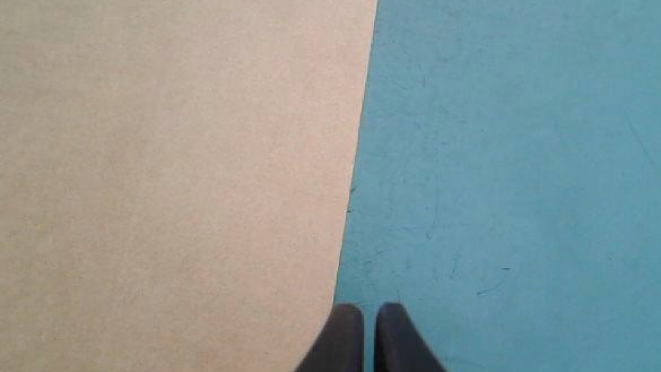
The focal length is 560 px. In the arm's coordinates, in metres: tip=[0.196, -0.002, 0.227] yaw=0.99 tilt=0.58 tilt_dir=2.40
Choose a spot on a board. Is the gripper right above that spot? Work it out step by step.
Board: at (171, 179)
Where the gripper would land: (327, 328)
Error right in the picture ~ -0.079 m
Error up in the picture ~ 0.070 m
Picture right, in the arm's axes = (cos(yaw), sin(yaw)) = (cos(0.99), sin(0.99)) = (0.549, 0.836)
Picture up, in the arm's axes = (-sin(yaw), cos(yaw)) = (-0.836, 0.549)
Move = error right * picture right + error up * picture up = -0.079 * (0.549, 0.836) + 0.070 * (-0.836, 0.549) = (-0.102, -0.028) m
Target = tip + move = (0.196, -0.002) + (-0.102, -0.028) = (0.094, -0.030) m
Distance to move = sqrt((-0.102)**2 + (-0.028)**2) = 0.106 m
Lined up (within 0.02 m)? 0.106 >= 0.02, so no
